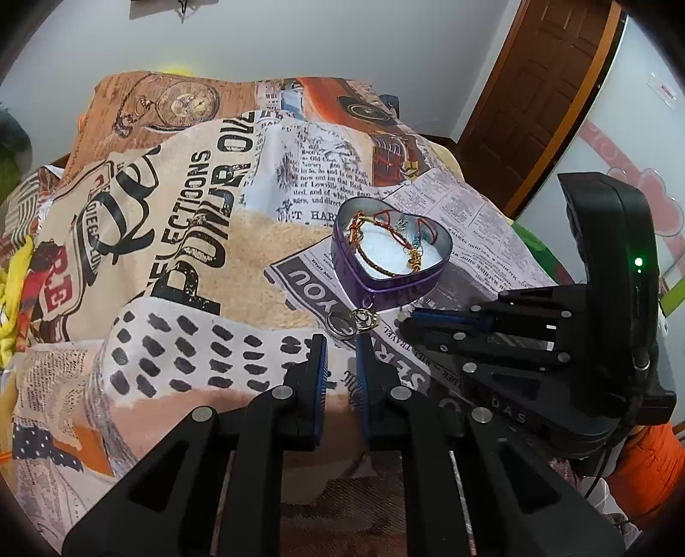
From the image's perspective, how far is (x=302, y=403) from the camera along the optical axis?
0.254ft

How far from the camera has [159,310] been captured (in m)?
0.110

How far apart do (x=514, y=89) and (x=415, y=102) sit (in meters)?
0.783

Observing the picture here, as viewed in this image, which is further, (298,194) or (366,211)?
(298,194)

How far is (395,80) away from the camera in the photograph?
129.8 centimetres

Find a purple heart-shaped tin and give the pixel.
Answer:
(388,285)

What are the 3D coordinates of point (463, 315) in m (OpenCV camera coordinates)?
(0.078, 0.025, 0.157)

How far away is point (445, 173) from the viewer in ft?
1.248

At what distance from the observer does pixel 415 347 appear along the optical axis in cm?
16.5

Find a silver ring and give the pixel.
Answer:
[338,324]

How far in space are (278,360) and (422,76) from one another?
6.257 feet

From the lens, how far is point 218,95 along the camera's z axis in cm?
38.0

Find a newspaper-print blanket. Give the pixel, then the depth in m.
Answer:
[193, 240], 0.148 m

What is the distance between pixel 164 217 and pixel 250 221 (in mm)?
78

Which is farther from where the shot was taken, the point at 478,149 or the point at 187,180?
the point at 478,149

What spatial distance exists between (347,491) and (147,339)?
115 millimetres

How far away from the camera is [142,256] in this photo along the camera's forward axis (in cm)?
15.2

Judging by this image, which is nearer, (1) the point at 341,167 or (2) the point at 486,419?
(2) the point at 486,419

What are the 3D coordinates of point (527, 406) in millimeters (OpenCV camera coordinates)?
(73, 52, 76)

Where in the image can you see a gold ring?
(364, 319)

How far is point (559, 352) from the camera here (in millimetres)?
92

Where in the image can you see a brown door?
(540, 99)
